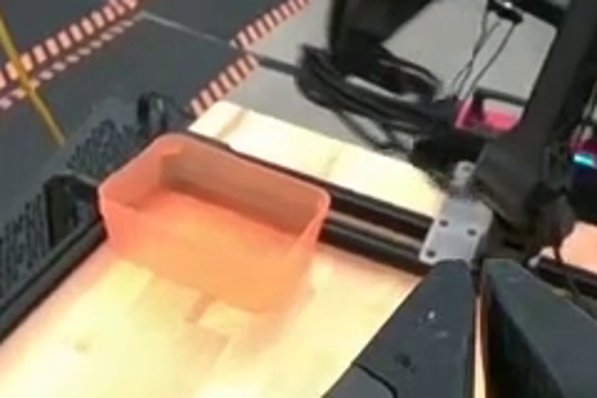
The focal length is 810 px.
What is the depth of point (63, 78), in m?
2.447
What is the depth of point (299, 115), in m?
2.539
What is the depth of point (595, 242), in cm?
89.7
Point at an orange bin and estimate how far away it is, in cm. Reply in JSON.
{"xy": [230, 222], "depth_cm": 79.4}
